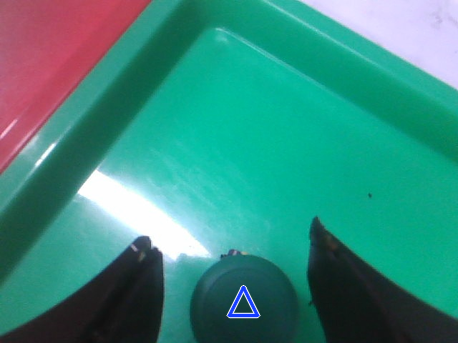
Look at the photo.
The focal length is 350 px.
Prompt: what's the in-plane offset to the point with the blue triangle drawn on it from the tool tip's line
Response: 0.1 inches to the right / 0.7 inches down

